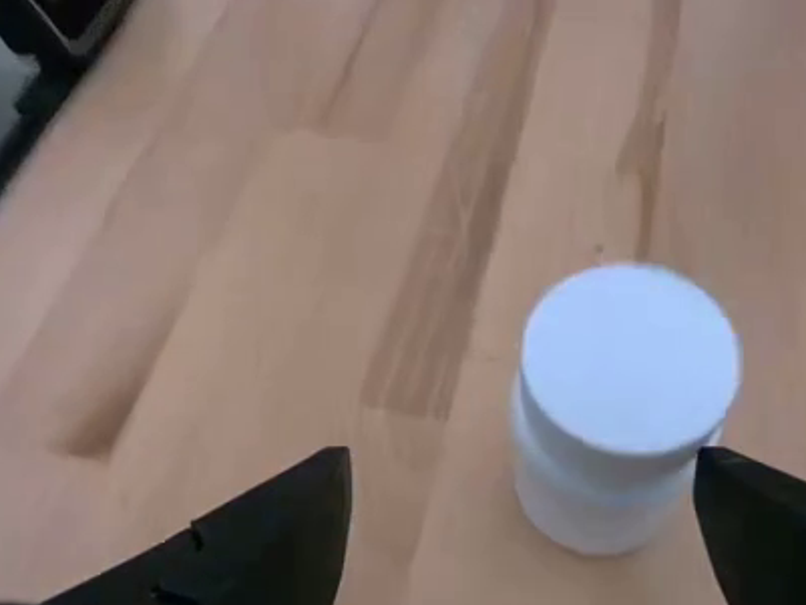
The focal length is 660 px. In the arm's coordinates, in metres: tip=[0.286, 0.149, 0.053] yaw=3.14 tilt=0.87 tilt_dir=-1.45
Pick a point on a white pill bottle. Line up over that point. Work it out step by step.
White pill bottle: at (626, 386)
Going straight down, the gripper lands at: (536, 555)
Offset right in the image ≈ 0.018 m
Offset up in the image ≈ 0.011 m
Image right, in the arm's axes = (cos(yaw), sin(yaw)) = (cos(3.14), sin(3.14)) = (-1.000, 0.002)
Image up, in the arm's axes = (-sin(yaw), cos(yaw)) = (-0.002, -1.000)
Move = offset right × image right + offset up × image up = 0.018 × (-1.000, 0.002) + 0.011 × (-0.002, -1.000) = (-0.018, -0.011) m
Goal = tip + move = (0.286, 0.149) + (-0.018, -0.011) = (0.268, 0.138) m
Distance to move = √((-0.018)² + (-0.011)²) = 0.021 m
Lined up to begin with (within 0.02 m)? 0.021 ≥ 0.02, so no
